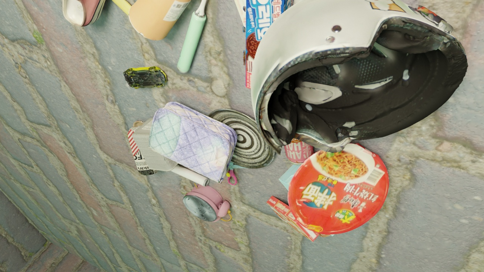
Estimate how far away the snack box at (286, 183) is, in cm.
75.1
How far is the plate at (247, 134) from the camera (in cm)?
79.2
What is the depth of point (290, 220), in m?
0.838
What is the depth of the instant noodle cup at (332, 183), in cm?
66.9
